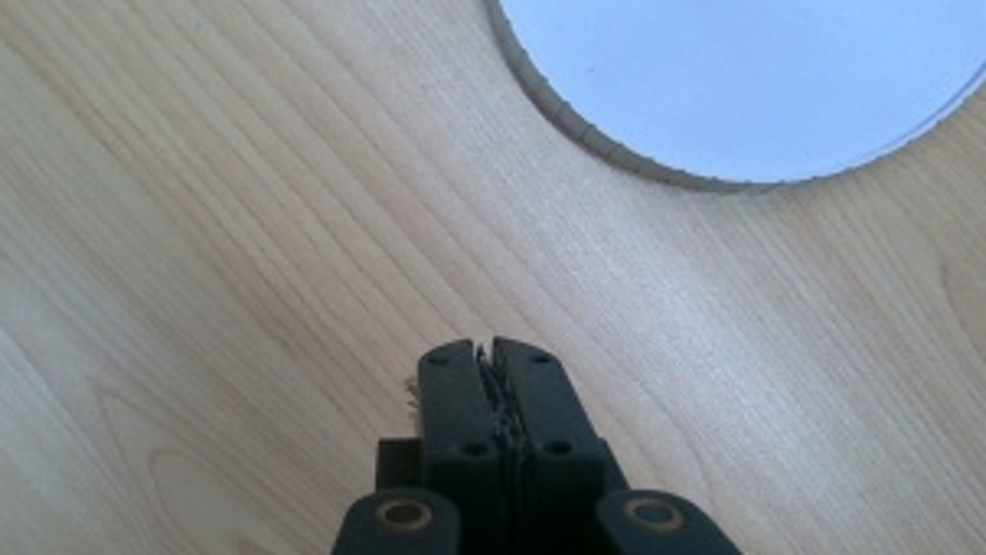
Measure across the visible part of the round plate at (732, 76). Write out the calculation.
Physical size ≈ 13.8 cm
Edges: (520, 76), (984, 76)
Size in pixels = 984 − 520 = 464 px
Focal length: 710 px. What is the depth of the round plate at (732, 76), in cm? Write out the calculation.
Distance = focal length × physical size / size in pixels = 710 × 13.8 / 464 = 21.1 cm
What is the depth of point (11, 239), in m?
0.23
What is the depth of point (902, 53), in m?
0.21
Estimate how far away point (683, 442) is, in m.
0.23
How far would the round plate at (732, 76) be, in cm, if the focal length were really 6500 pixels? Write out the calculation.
Distance = focal length × physical size / size in pixels = 6500 × 13.8 / 464 = 193.3 cm
